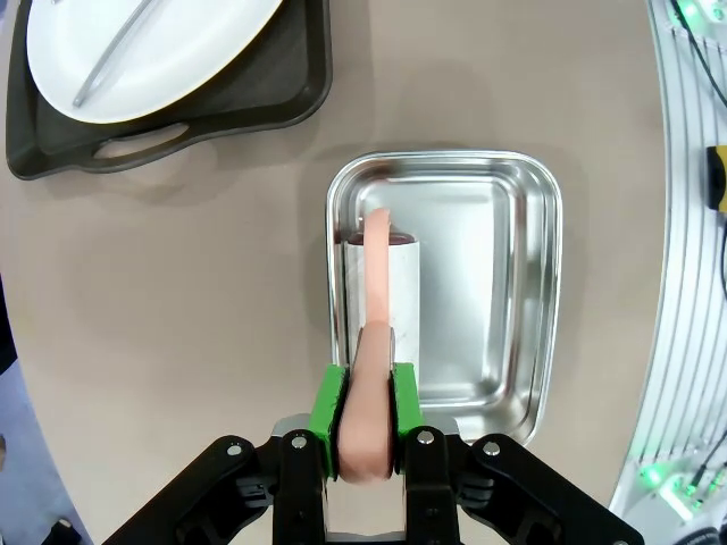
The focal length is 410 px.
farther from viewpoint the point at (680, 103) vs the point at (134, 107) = The point at (680, 103).
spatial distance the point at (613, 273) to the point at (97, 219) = 39.4 centimeters.
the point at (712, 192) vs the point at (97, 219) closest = The point at (97, 219).
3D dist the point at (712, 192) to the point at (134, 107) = 60.2 centimeters.
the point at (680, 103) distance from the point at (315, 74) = 43.9 centimeters.
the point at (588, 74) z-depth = 23.2 centimeters.
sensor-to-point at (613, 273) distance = 26.1 centimeters.
